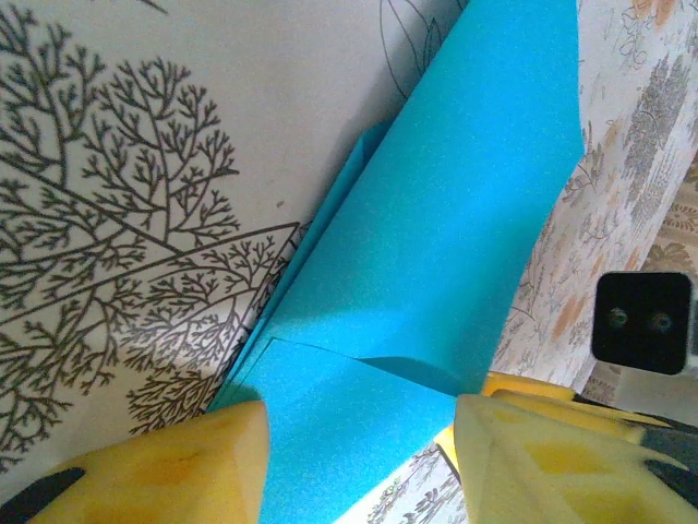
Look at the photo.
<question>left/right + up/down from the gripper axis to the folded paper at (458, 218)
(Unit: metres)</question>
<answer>Shift 0.025 m right and 0.034 m up.</answer>
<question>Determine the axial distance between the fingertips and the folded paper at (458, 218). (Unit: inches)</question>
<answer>It's 1.4 in.</answer>
